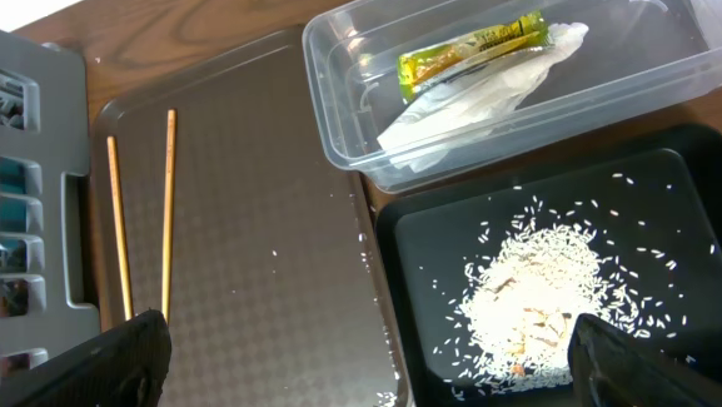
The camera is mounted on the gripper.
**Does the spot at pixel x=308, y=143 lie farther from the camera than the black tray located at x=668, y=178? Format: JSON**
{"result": true}

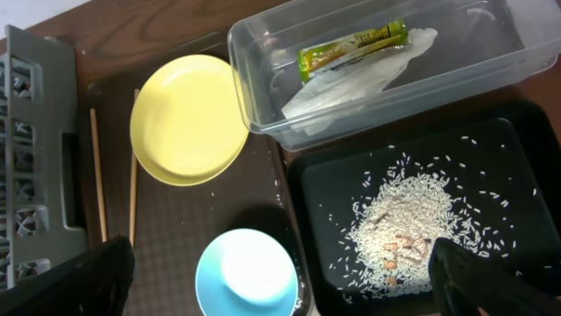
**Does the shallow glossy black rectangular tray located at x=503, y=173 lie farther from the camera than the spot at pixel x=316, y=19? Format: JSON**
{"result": false}

